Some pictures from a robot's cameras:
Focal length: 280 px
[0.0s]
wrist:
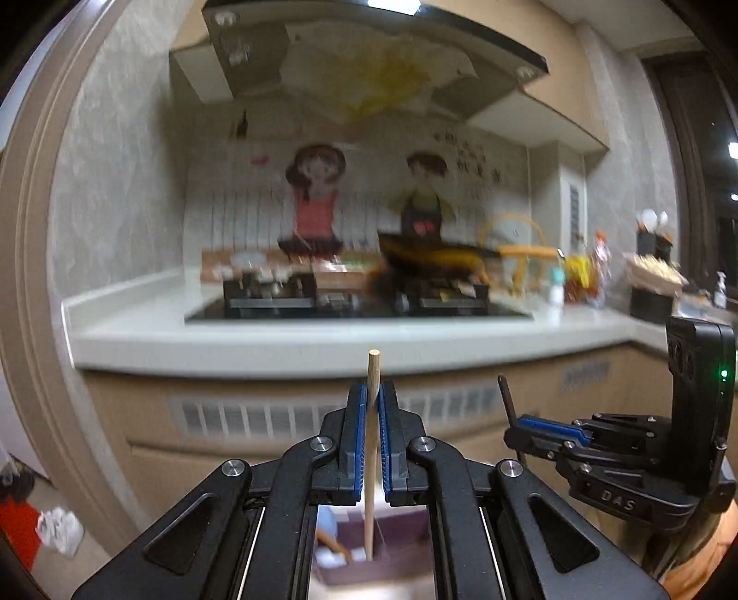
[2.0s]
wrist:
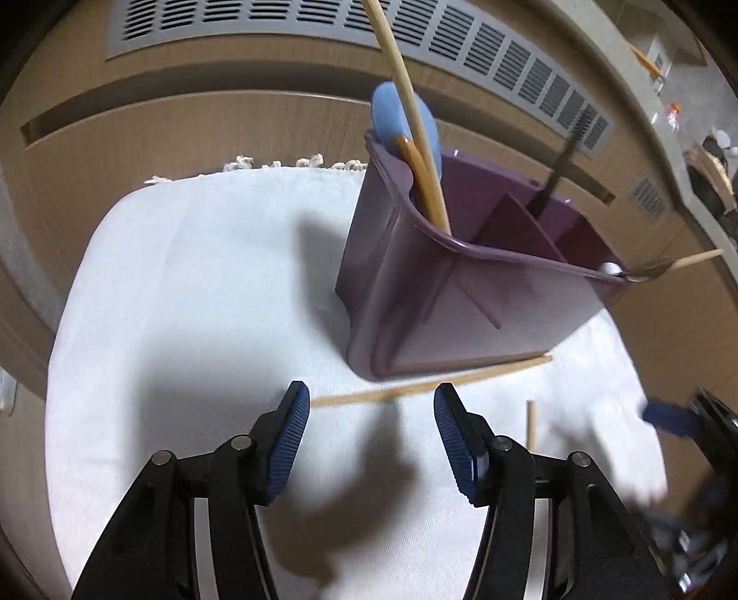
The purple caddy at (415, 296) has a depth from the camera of 4 inches.
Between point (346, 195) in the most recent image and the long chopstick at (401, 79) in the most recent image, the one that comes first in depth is the long chopstick at (401, 79) in the most recent image.
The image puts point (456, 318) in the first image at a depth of 21 inches.
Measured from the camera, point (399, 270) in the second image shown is 4 inches away.
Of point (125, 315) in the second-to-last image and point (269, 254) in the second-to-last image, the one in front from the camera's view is point (125, 315) in the second-to-last image.
